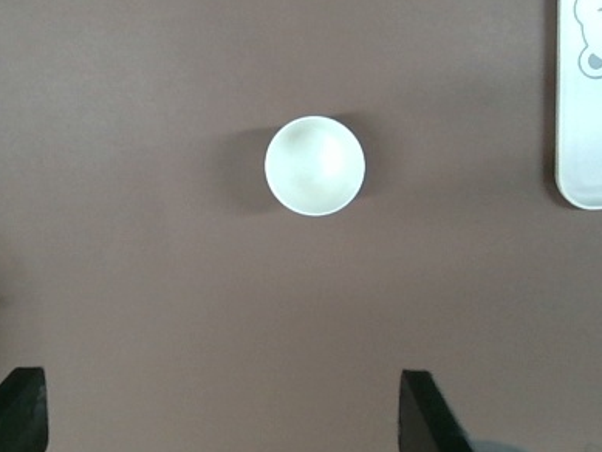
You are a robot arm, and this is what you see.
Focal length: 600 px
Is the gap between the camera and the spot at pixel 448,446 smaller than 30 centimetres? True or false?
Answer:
True.
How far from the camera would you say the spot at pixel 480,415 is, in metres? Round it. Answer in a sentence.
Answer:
From the lens, the spot at pixel 480,415 is about 0.61 metres away.
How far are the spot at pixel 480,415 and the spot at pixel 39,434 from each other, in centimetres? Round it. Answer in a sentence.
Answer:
The vector from the spot at pixel 480,415 to the spot at pixel 39,434 has a length of 53 centimetres.
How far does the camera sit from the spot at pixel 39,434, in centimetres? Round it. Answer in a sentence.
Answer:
The range from the camera to the spot at pixel 39,434 is 15 centimetres.
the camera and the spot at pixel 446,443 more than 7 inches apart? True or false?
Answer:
False.
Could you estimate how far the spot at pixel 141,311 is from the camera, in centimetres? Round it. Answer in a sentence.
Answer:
The depth of the spot at pixel 141,311 is 57 centimetres.
